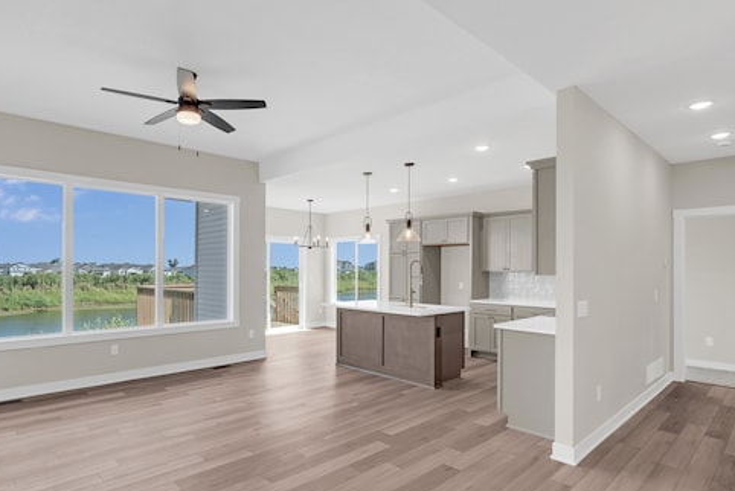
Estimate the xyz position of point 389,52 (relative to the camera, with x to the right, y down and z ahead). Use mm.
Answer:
(139, -1376, 3318)

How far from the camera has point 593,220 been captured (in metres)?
3.61

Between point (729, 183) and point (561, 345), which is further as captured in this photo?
point (729, 183)

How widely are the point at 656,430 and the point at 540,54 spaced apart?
322 centimetres

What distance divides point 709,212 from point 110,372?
7.21 metres

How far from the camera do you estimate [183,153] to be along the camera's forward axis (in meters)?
5.75

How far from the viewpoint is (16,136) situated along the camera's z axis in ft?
14.3

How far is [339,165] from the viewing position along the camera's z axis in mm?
5624

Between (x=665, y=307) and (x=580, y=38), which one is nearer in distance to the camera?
(x=580, y=38)

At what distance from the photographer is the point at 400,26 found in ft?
9.79

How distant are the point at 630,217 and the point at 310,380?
12.3 feet

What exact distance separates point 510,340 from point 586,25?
2437 mm

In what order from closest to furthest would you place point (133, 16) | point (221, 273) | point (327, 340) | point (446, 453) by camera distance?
point (133, 16)
point (446, 453)
point (221, 273)
point (327, 340)

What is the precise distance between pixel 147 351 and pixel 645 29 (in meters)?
5.56

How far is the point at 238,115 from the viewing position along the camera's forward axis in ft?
14.7

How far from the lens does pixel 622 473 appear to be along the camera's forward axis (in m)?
3.07

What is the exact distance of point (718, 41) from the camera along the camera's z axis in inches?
111

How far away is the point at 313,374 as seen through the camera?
561 centimetres

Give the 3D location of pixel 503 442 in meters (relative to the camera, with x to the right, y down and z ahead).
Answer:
(1.06, 1.56, 3.51)

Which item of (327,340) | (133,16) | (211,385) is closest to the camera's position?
(133,16)

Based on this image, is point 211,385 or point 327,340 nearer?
point 211,385

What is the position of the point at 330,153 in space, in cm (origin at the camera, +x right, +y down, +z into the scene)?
(-48, -110, 540)

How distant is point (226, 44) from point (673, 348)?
5.91m
